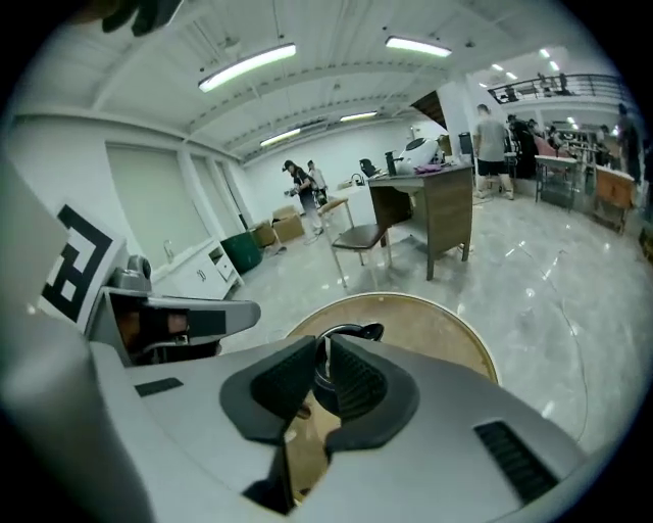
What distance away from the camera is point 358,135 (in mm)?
4391

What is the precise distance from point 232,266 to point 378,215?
77.13 inches

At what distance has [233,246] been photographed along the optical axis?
7.433ft

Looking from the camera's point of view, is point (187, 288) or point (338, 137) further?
point (338, 137)

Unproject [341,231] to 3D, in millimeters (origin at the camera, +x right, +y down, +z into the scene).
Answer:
(300, -466, 2651)

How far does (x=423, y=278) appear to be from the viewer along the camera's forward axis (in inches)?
41.92

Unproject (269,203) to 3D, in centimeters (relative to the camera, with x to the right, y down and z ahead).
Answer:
(-190.6, -190.8, 509.2)

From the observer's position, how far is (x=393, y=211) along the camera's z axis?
1.511 meters

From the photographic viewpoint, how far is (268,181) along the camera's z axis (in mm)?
4787

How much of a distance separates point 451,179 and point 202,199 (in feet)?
11.327

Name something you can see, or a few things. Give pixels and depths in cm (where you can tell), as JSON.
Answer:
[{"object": "thin white string", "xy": [328, 350]}, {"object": "round wooden table", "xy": [440, 328], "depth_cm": 35.2}, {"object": "black round teapot", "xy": [356, 332]}]

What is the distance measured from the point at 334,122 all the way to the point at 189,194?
4.601 m

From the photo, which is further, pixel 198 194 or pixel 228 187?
pixel 228 187

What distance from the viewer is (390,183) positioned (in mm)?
1050

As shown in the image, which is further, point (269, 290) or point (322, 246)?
point (322, 246)

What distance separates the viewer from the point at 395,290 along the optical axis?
106.5cm

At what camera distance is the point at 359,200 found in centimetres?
251.8

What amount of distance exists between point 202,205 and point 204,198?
14.7cm
